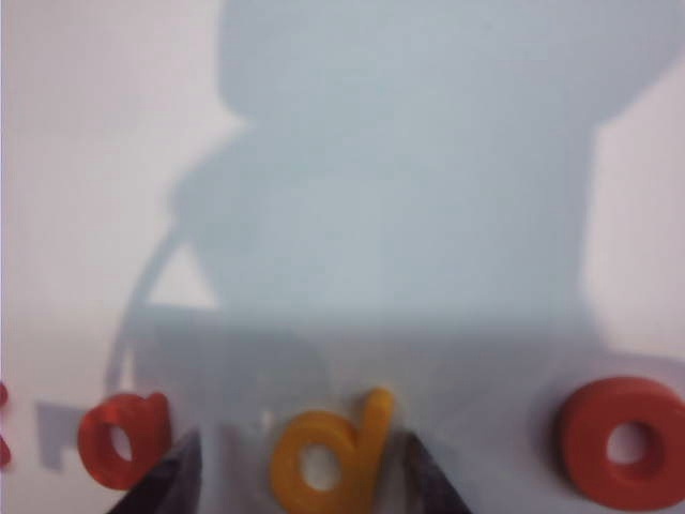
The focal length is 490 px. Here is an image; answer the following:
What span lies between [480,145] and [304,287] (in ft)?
0.141

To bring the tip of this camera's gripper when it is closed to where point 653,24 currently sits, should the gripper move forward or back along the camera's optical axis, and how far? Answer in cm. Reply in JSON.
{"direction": "back", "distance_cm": 1.8}

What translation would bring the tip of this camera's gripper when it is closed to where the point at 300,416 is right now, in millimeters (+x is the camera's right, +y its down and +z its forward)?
(-1, -3, 7)

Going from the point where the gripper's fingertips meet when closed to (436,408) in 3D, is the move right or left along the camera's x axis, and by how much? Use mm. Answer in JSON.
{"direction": "right", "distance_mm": 26}

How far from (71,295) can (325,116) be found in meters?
0.069

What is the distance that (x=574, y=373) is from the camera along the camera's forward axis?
0.091 m

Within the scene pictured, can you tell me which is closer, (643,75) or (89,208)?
(643,75)

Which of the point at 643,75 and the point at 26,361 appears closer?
the point at 643,75

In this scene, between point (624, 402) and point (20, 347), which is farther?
point (20, 347)

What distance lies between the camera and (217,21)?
0.296 feet

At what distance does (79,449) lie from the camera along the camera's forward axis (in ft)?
0.362

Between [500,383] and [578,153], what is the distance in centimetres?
4.5

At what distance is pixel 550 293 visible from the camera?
0.089 metres

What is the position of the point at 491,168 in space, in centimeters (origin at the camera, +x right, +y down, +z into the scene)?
(2.5, -1.5, 8.7)

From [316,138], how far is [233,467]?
74 millimetres

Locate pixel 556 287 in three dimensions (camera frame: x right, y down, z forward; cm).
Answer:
(3.8, 0.6, 8.9)

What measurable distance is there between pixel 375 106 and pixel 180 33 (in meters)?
0.039

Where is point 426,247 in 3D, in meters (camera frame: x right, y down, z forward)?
(0.015, -0.001, 0.092)

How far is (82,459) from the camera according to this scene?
11.1cm

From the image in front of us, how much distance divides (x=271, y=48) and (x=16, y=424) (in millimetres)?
107

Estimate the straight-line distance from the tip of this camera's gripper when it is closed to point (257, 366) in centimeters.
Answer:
1.9

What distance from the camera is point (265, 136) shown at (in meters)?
0.093

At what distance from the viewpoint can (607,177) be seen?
0.274 ft

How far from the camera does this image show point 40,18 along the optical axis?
96 mm

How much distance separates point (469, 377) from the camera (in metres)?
0.095
